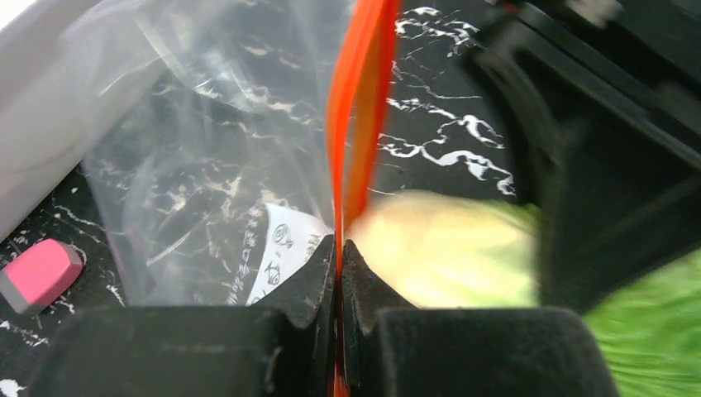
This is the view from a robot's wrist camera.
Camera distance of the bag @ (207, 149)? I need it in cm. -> 34.5
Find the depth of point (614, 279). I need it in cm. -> 13.7
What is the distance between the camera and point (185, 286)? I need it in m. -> 0.302
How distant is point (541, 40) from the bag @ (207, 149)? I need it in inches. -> 12.2
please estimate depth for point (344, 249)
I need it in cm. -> 13.0
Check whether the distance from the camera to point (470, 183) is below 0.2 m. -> Nope.
